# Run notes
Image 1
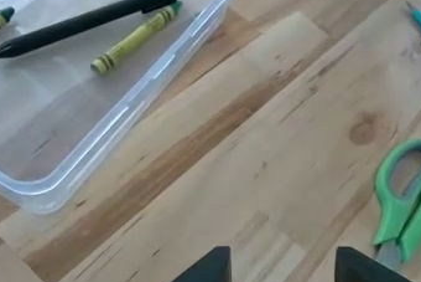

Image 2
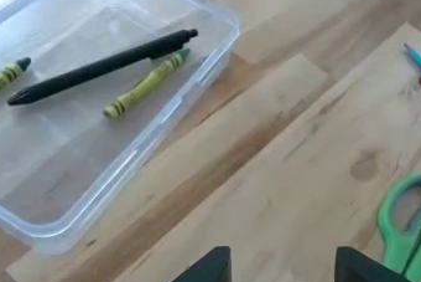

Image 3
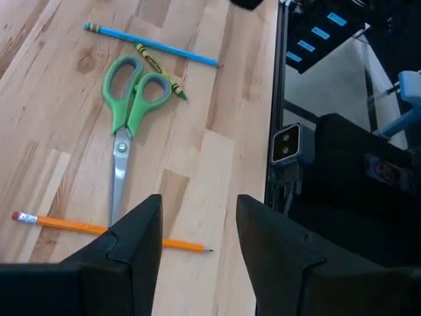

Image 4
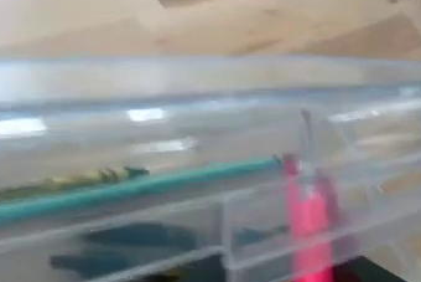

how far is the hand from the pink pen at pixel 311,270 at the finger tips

0.02 metres from the fingertips.

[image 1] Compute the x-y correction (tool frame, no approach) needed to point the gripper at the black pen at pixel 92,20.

Move 0.12 metres to the left and 0.08 metres up to align with the black pen at pixel 92,20.

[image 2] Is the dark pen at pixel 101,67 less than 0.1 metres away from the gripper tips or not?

no

